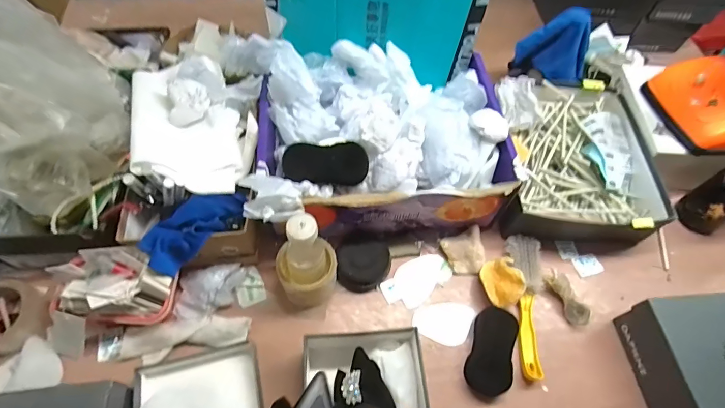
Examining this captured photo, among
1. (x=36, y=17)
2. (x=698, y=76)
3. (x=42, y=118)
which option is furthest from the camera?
(x=698, y=76)

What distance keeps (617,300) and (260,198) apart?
610mm

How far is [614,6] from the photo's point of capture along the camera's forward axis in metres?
0.890

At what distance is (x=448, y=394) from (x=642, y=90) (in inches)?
25.97

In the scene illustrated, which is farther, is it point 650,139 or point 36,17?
point 650,139

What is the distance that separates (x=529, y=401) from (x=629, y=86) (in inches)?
24.19

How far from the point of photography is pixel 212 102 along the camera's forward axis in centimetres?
68.2

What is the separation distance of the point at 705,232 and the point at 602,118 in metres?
0.271

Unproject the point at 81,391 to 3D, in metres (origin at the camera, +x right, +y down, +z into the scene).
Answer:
(-0.348, 0.233, 0.498)

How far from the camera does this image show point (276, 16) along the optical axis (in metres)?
0.656

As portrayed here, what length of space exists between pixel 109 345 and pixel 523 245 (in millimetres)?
677

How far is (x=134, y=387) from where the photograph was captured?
55.4 centimetres

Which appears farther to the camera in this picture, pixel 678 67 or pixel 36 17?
pixel 678 67

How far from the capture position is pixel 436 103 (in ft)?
2.266

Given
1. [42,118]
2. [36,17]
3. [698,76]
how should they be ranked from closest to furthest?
[42,118], [36,17], [698,76]

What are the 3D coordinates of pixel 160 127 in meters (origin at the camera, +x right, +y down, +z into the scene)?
(-0.321, -0.121, 0.640)

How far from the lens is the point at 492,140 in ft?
2.045

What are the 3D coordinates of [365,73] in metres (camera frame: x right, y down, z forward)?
(0.005, -0.233, 0.715)

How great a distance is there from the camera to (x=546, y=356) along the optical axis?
2.057 feet

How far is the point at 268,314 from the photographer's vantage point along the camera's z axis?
2.097 ft

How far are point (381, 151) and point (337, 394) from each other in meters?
0.348

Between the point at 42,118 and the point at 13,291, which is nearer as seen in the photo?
the point at 42,118

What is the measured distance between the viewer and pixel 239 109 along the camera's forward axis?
70.4 cm
